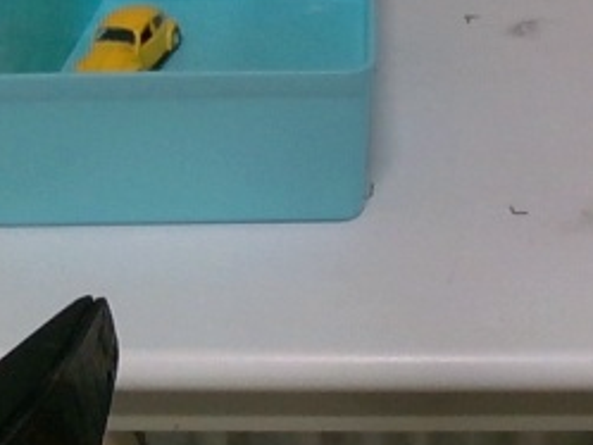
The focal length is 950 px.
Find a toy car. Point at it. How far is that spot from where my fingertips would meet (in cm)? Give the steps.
Where the fingertips would meet: pixel (480, 304), depth: about 10.2 cm
Toy car: pixel (136, 36), depth: about 64.2 cm
Forward = object depth - fingertip depth = 64.2 - 10.2 = 54.0 cm
Right of the fingertips: about -18.5 cm
Down from the fingertips: about -6.7 cm
Total distance = sqrt(forward^2 + right^2 + down^2) = sqrt(54.0^2 + (-18.5)^2 + (-6.7)^2) = 57.5 cm
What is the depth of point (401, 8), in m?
0.80
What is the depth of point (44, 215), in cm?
51.8
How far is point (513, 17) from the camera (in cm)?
78.2
